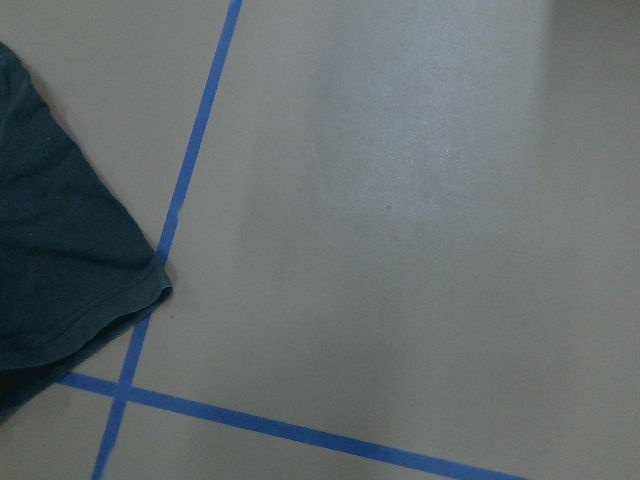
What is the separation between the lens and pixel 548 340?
1.019 feet

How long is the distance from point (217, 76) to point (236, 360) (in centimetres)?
22.1

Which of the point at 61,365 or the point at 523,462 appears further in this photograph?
the point at 61,365

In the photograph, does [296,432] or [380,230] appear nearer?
[296,432]

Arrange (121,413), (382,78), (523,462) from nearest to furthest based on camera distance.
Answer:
(523,462), (121,413), (382,78)

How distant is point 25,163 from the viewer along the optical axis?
0.363 m

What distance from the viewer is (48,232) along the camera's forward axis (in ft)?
1.152

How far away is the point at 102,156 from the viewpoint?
0.364m

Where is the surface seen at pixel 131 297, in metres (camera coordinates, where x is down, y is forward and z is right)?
(0.042, 0.332, -0.136)

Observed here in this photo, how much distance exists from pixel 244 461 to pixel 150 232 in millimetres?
176

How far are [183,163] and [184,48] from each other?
0.100m

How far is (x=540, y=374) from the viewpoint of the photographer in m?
0.306

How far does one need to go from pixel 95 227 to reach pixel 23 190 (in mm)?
69

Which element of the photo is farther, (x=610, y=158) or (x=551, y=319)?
(x=610, y=158)

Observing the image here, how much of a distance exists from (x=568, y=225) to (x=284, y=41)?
0.844ft

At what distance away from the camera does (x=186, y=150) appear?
35.9 centimetres

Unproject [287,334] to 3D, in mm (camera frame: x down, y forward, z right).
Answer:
(67, 323, -24)

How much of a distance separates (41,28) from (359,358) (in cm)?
38.0

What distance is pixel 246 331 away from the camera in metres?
0.326

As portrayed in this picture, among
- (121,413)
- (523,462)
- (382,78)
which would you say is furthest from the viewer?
(382,78)

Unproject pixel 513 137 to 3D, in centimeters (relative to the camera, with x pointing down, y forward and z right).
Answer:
(-7.5, 34.2, 14.2)

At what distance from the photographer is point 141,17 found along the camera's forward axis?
38.7 cm

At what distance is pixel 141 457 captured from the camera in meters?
0.312
